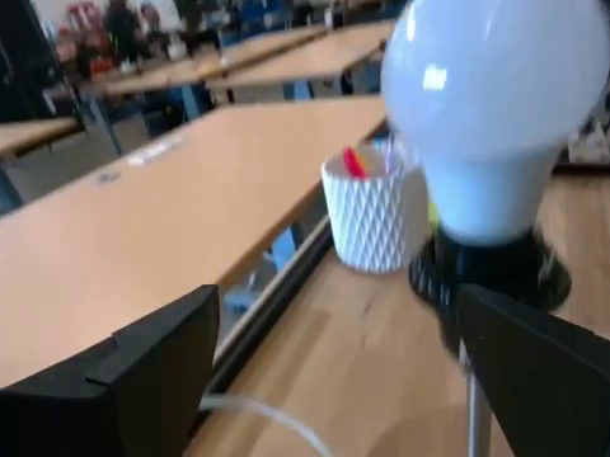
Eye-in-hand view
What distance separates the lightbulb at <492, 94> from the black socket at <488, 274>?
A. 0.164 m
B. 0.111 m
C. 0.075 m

C. 0.075 m

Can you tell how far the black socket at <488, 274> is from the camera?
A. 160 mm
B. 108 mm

A. 160 mm

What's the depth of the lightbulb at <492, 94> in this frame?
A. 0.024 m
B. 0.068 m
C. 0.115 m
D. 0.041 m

C. 0.115 m

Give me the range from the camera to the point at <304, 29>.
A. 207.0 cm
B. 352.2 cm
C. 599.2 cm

B. 352.2 cm

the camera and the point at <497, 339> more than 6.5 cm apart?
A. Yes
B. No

A. Yes

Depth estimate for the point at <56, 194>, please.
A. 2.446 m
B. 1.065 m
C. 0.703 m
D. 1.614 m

B. 1.065 m

